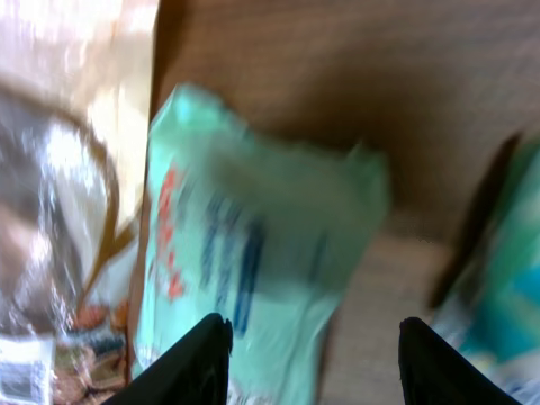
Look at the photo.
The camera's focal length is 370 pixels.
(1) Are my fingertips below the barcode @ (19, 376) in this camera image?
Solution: no
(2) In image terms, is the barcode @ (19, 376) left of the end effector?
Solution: yes
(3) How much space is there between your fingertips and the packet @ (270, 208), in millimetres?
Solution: roughly 36 mm
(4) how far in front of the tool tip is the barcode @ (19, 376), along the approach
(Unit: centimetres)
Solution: roughly 2.6 cm
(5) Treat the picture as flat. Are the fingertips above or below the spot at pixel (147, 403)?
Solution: above
